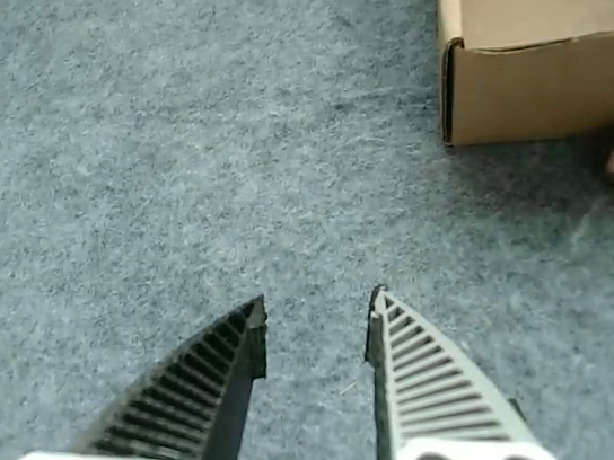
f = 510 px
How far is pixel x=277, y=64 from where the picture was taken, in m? 0.21 m
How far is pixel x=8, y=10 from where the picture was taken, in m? 0.27 m
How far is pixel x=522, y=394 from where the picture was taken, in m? 0.14 m
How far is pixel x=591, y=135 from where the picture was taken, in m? 0.16 m
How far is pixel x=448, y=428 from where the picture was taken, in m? 0.09 m
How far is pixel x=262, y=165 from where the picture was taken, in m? 0.19 m
